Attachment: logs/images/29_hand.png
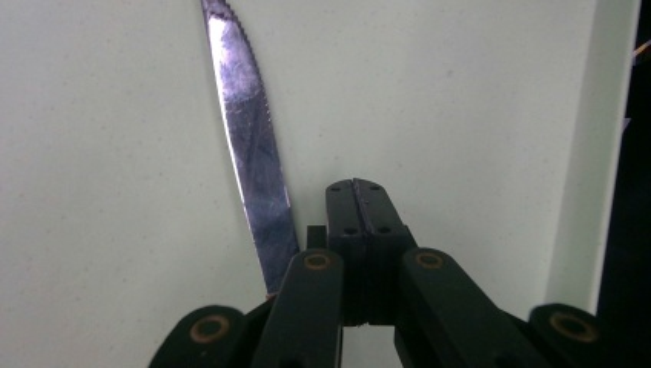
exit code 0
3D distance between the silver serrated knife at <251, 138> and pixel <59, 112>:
6 cm
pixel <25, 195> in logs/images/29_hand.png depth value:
10 cm
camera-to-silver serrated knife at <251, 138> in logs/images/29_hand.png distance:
12 cm
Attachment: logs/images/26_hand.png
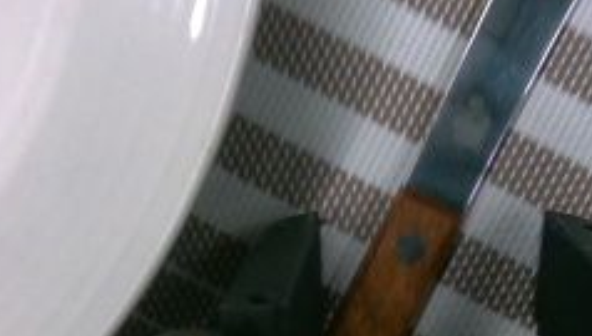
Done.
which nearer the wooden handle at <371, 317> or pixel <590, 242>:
pixel <590, 242>
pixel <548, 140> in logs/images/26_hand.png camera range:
11 cm
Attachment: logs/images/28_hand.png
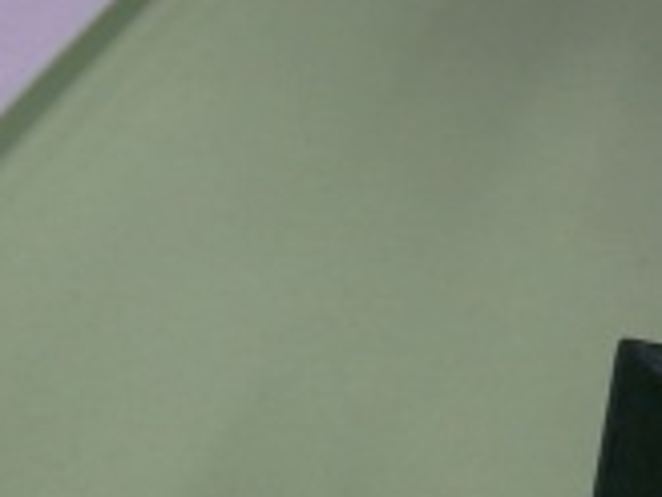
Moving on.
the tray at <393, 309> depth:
26 cm
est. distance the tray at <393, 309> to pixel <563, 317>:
5 cm
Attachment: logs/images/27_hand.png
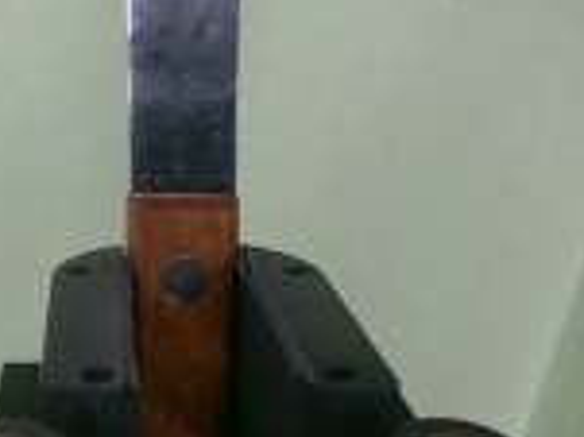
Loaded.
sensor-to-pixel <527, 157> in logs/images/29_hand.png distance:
14 cm
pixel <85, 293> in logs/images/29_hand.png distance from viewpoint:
10 cm
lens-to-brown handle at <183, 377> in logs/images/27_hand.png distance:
9 cm
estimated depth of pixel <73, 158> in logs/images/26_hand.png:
11 cm
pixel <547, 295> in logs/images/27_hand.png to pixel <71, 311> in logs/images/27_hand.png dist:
16 cm
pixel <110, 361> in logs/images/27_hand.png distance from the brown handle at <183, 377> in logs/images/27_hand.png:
2 cm
